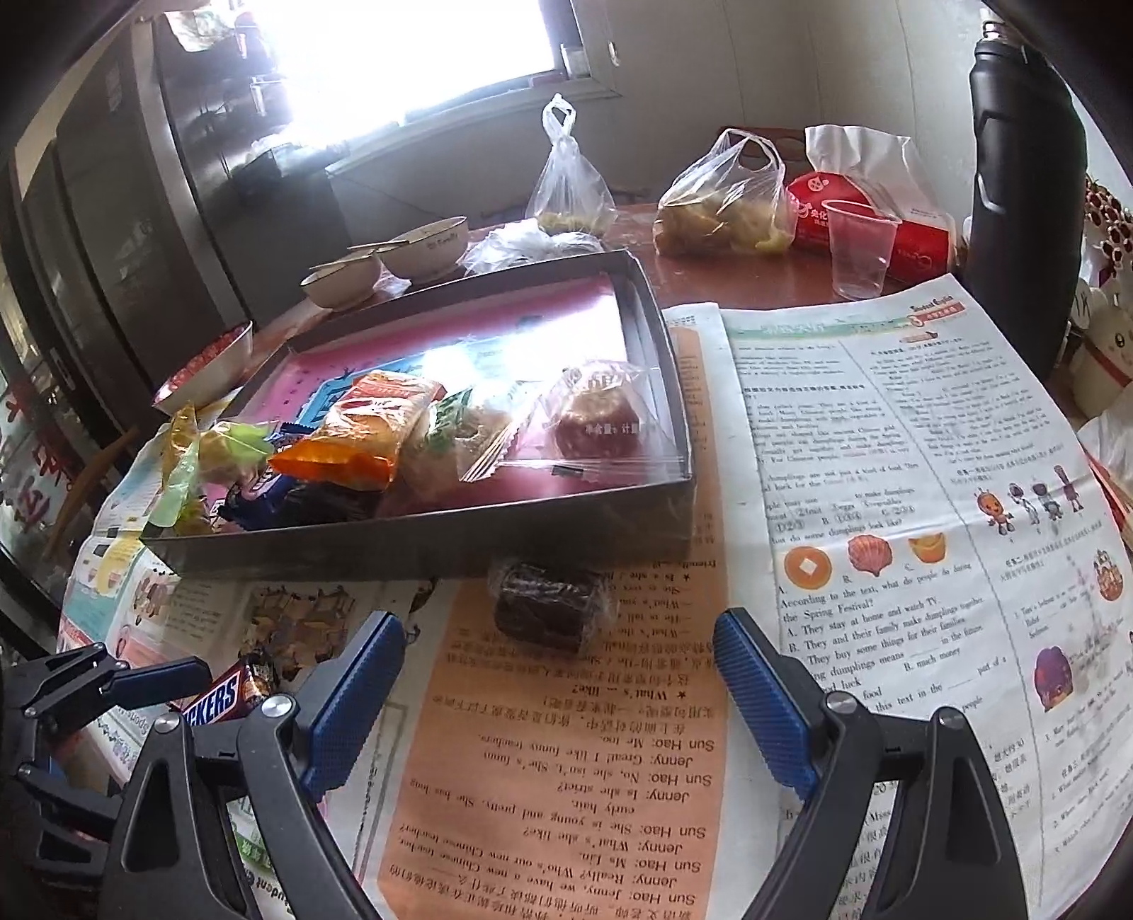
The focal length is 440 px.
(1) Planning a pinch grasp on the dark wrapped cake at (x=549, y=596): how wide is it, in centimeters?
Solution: 3.3
